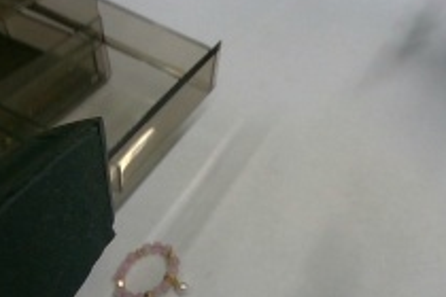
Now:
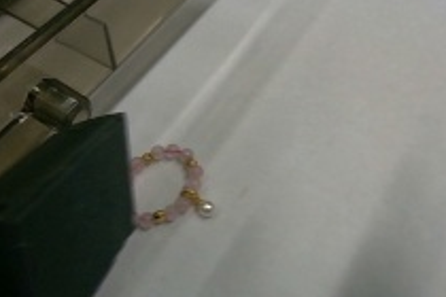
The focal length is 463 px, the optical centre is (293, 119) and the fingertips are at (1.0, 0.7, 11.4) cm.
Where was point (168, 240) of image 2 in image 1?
out of view
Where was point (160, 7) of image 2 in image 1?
[151, 143]
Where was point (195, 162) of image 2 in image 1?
[173, 255]
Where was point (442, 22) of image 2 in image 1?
[356, 140]
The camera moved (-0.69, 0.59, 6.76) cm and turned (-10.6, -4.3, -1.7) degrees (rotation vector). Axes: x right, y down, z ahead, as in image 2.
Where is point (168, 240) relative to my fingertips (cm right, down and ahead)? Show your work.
Same point in image 1: out of view, so can't triangulate
Depth: about 13.4 cm
Right of the camera = (x - centre x) * depth / focal length = (168 - 293) * 13.4 / 463 = -3.6 cm
Down from the camera = (y - centre y) * depth / focal length = (240 - 119) * 13.4 / 463 = 3.5 cm
From the fingertips = (right, down, depth) - fingertips = (-3.6, 3.5, 13.4) - (1.0, 0.7, 11.4) = (-4.6, 2.8, 2.0) cm
Would closing now pinch that exact spot? no
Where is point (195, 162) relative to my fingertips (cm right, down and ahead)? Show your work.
Same point in image 1: (173, 255)
Lens distortion: small, but the parallax is too slight for a reliable depth
Depth: about 14.9 cm
Right of the camera = (x - centre x) * depth / focal length = (195 - 293) * 14.9 / 463 = -3.2 cm
Down from the camera = (y - centre y) * depth / focal length = (162 - 119) * 14.9 / 463 = 1.4 cm
From the fingertips = (right, down, depth) - fingertips = (-3.2, 1.4, 14.9) - (1.0, 0.7, 11.4) = (-4.2, 0.7, 3.5) cm
Would closing now pinch that exact spot? no
